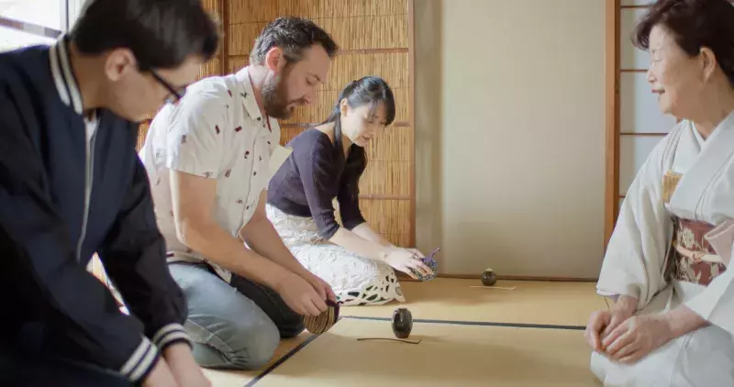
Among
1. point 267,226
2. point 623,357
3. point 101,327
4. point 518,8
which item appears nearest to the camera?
point 101,327

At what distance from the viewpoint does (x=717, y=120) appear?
205 cm

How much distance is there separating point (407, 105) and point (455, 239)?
102cm

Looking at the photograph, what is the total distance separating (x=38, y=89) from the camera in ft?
4.04

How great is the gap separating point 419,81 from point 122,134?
146 inches

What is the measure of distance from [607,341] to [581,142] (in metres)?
2.96

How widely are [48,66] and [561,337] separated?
2.27 metres

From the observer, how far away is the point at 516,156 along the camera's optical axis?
487 centimetres

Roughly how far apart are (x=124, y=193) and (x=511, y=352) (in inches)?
65.5

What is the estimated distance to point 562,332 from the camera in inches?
116

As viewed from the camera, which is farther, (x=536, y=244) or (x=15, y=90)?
(x=536, y=244)

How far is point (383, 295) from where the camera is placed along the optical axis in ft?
11.9

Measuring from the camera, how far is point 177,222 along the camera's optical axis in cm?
225

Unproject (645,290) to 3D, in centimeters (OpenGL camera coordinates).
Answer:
(87, -30, -217)

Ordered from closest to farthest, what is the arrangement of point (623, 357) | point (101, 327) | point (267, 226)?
point (101, 327) < point (623, 357) < point (267, 226)

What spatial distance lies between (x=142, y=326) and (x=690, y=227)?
5.19 feet

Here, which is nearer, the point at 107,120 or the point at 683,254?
the point at 107,120

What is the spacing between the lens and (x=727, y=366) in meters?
1.85

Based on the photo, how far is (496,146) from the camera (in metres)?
4.89

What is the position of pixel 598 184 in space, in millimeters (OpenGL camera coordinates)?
(1596, 60, -4785)

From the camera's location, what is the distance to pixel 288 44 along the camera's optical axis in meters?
2.61

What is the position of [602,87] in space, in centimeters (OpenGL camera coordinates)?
(161, 72, -474)

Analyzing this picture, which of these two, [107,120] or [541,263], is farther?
[541,263]
